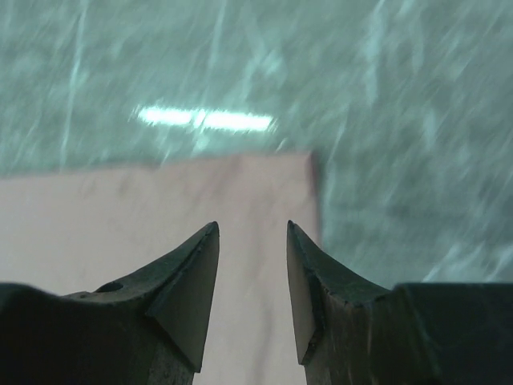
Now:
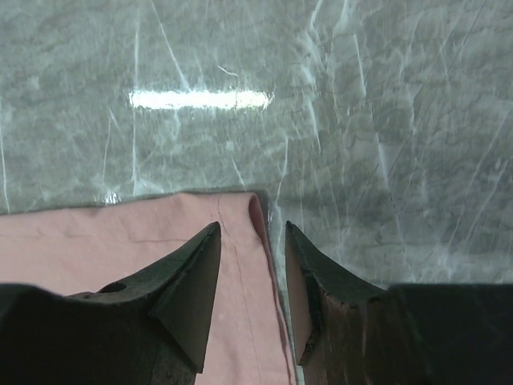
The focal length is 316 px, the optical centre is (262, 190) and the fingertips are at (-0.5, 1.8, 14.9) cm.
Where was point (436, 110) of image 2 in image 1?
[479, 82]
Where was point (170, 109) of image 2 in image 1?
[243, 74]
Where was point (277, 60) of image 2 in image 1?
[344, 38]
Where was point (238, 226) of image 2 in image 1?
[292, 182]
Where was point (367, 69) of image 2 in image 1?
[423, 47]
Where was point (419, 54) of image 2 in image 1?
[468, 37]
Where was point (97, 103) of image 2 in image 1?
[174, 67]
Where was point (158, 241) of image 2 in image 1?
[212, 196]
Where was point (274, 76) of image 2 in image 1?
[340, 52]
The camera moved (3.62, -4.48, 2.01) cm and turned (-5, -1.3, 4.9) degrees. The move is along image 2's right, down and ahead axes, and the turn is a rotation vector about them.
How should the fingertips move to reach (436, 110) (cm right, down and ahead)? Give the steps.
Same point in image 1: (479, 82)
Lens distortion: small
Corrected for the turn = (479, 82) rotated by (5, 1.3, -4.9) degrees = (486, 28)
Shift in y = 28 − 110 = -82 px
Pixels from centre = 28 − 190 = -162 px
Depth = (focal length × move down − pixels from centre × move ahead) / shift = (316 × (-4.48) − (-162) × 2.01) / (-82) = (-1415.68 − (-325.62)) / (-82) = -1090.06 / (-82) = 13.3 cm
Right of the camera = (x − centre x) × depth / focal length = (436 − 262) × 13.3 / 316 = 7.3 cm
Down from the camera = (y − centre y) × depth / focal length = (110 − 190) × 13.3 / 316 = -3.4 cm
From the fingertips = (right, down, depth) − fingertips = (7.3, -3.4, 13.3) − (-0.5, 1.8, 14.9) = (7.8, -5.2, -1.6) cm
Would the fingertips close on that exact spot? no
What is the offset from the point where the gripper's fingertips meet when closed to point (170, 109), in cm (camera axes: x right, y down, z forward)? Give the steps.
Same point in image 1: (243, 74)
Lens distortion: small
Corrected for the turn = (243, 74) rotated by (5, 1.3, -4.9) degrees = (238, 44)
Shift in x = 238 − 170 = 68 px
Pixels from centre = 238 − 262 = -24 px
Depth = (focal length × move right − pixels from centre × move ahead) / shift = (316 × 3.62 − (-24) × 2.01) / 68 = (1143.92 − (-48.24)) / 68 = 1192.16 / 68 = 17.5 cm
Right of the camera = (x − centre x) × depth / focal length = (170 − 262) × 17.5 / 316 = -5.1 cm
Down from the camera = (y − centre y) × depth / focal length = (109 − 190) × 17.5 / 316 = -4.5 cm
From the fingertips = (right, down, depth) − fingertips = (-5.1, -4.5, 17.5) − (-0.5, 1.8, 14.9) = (-4.6, -6.3, 2.6) cm
Would the fingertips close on that exact spot? no
